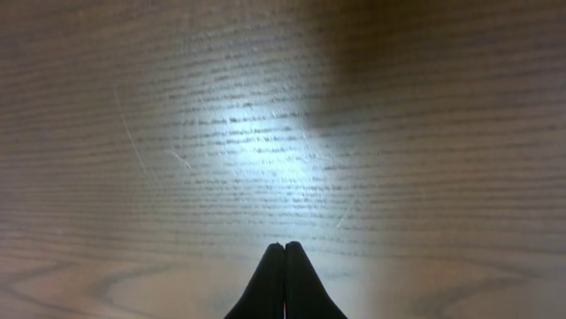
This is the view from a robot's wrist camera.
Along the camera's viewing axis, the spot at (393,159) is 115 millimetres out.
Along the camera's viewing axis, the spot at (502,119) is 99 millimetres out.
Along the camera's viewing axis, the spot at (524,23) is 83 millimetres out.
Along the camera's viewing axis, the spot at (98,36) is 106 millimetres out.
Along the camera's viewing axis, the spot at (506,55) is 88 millimetres out.
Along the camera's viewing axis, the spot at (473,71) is 92 millimetres out.
